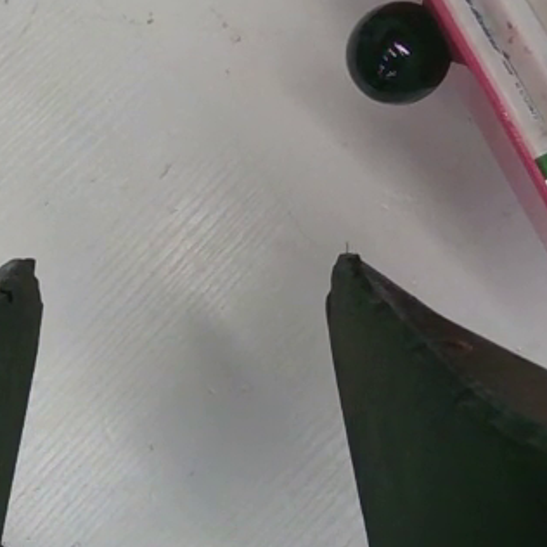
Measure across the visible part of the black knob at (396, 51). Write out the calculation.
Actual size ≈ 2.9 cm
Opposite edges: (370, 12), (424, 94)
Apparent size = sqrt((424 - 370)^2 + (94 - 12)^2) = 98 px
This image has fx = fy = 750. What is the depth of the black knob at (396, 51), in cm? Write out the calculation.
Depth = focal length * actual size / apparent size = 750 * 2.9 / 98 = 22.2 cm
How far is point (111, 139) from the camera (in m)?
0.348
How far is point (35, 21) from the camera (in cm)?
36.1
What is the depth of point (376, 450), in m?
0.112
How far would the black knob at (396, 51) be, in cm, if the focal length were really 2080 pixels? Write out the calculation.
Depth = focal length * actual size / apparent size = 2080 * 2.9 / 98 = 61.6 cm
